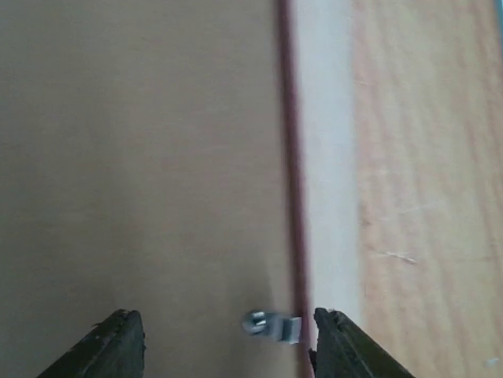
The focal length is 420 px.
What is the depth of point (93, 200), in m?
0.13
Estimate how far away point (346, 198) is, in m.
0.13
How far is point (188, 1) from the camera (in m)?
0.12
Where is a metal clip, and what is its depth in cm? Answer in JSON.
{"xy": [283, 328], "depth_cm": 12.4}
